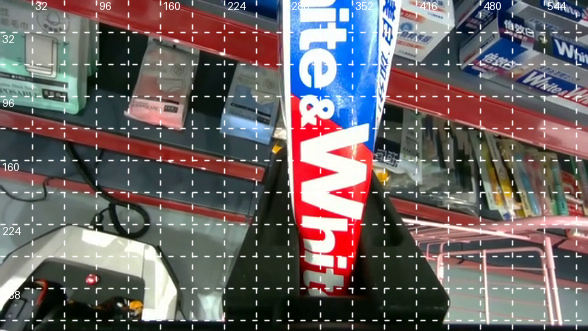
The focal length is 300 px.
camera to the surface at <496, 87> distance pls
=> 34.7 cm
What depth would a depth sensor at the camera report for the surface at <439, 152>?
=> 75.1 cm
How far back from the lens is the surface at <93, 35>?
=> 63.2 cm
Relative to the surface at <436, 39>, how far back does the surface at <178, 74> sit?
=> 38.2 cm
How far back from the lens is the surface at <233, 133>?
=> 68.3 cm
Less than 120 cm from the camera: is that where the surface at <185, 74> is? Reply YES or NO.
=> YES
